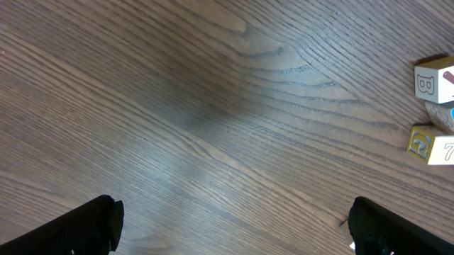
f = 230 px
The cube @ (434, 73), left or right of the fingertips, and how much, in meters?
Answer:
Right by 0.175 m.
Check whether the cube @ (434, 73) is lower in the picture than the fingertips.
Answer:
No.
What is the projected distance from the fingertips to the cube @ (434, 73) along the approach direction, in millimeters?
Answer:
Approximately 123 mm.
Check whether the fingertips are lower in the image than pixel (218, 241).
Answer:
No.
